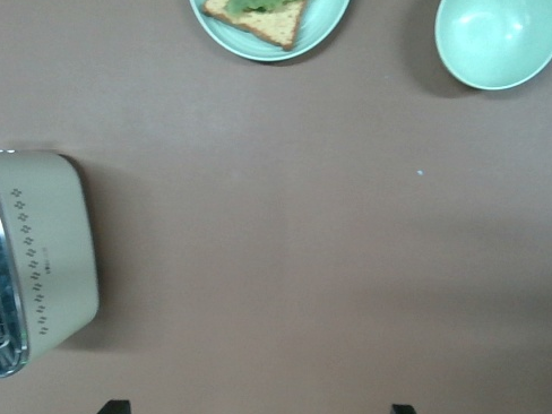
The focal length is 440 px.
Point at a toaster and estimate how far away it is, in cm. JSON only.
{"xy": [7, 232], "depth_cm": 45.8}
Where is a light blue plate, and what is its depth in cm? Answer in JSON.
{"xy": [326, 8], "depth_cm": 52.4}
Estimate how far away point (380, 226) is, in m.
0.58
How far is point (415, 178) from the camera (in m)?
0.56
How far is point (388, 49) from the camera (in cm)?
53.3
